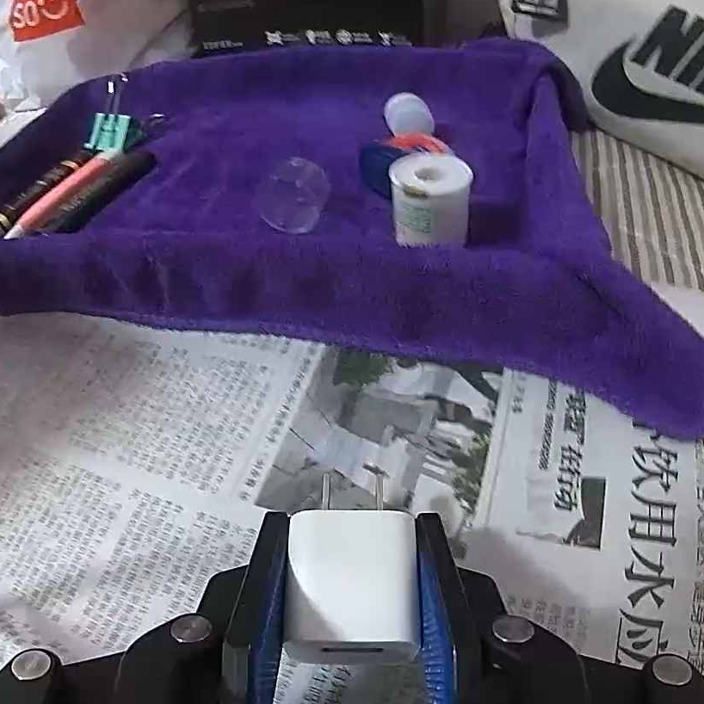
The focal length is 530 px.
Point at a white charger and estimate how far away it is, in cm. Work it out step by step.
Location: (353, 563)
Opposite edges: (287, 571), (416, 571)
Apparent size = 416 − 287 = 129 px
Real size ≈ 2.5 cm
Depth = focal length × real size / apparent size = 530 × 2.5 / 129 = 10.3 cm
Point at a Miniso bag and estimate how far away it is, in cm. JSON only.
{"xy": [52, 35], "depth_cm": 32.4}
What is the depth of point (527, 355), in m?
0.16
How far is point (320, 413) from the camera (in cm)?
16.5
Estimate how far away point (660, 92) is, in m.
0.21
